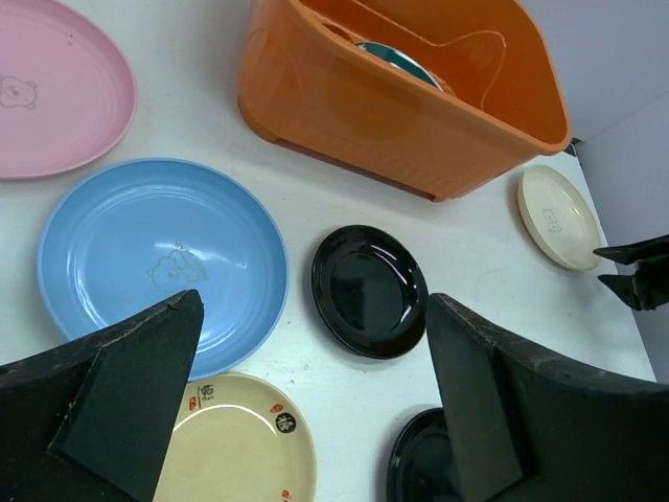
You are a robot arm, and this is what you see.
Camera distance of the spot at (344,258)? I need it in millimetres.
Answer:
447 millimetres.
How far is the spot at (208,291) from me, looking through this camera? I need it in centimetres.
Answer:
36.7 centimetres.
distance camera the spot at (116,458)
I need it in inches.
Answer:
3.7 inches.
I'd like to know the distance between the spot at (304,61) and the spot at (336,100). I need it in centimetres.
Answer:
5.2 centimetres.
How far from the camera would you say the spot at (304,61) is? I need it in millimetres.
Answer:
357 millimetres.
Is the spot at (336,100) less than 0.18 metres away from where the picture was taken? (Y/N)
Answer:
N.
